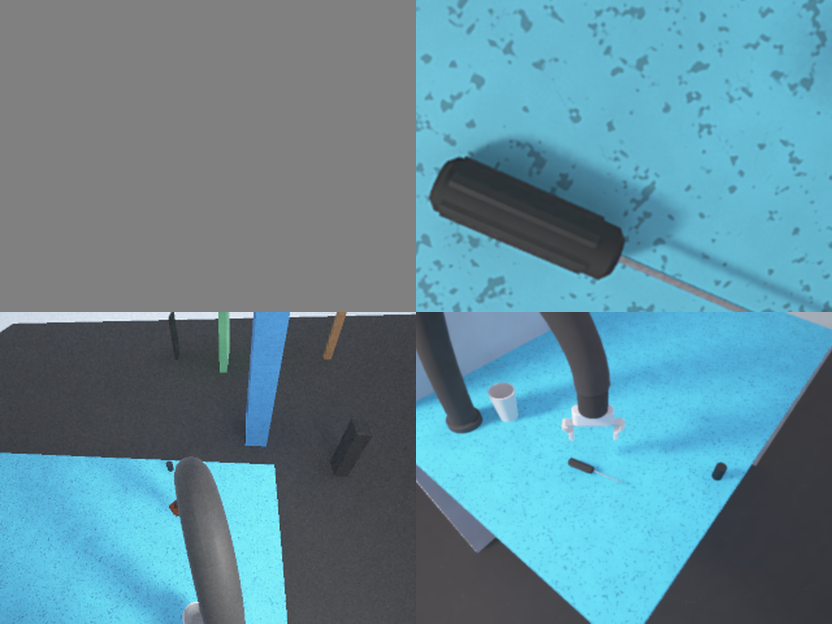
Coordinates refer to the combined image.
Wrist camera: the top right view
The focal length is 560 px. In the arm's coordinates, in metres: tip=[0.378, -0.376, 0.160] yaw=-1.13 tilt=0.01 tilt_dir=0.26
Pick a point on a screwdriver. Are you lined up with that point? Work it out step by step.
Screwdriver: pixel (546, 227)
Going straight down, the gripper lands at: (622, 142)
Offset right in the picture: about -0.027 m
Offset up in the picture: about -0.023 m
Picture right, in the arm's axes = (cos(yaw), sin(yaw)) = (cos(-1.13), sin(-1.13)) = (0.427, -0.904)
Picture up, in the arm's axes = (-sin(yaw), cos(yaw)) = (0.904, 0.427)
Move = offset right * picture right + offset up * picture up = -0.027 * (0.427, -0.904) + (-0.023) * (0.904, 0.427) = (-0.032, 0.015) m
New position = tip + move = (0.378, -0.376) + (-0.032, 0.015) = (0.346, -0.361) m
Distance to move = sqrt((-0.032)^2 + 0.015^2) = 0.035 m
Lined up (within 0.02 m)? 0.035 >= 0.02, so no
